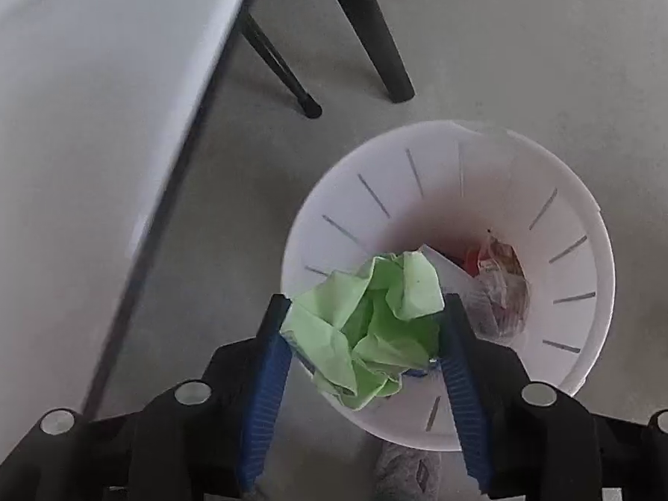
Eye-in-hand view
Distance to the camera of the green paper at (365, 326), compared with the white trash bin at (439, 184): closer.
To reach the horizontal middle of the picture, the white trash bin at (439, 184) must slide left.
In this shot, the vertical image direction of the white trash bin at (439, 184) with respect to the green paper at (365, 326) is up.
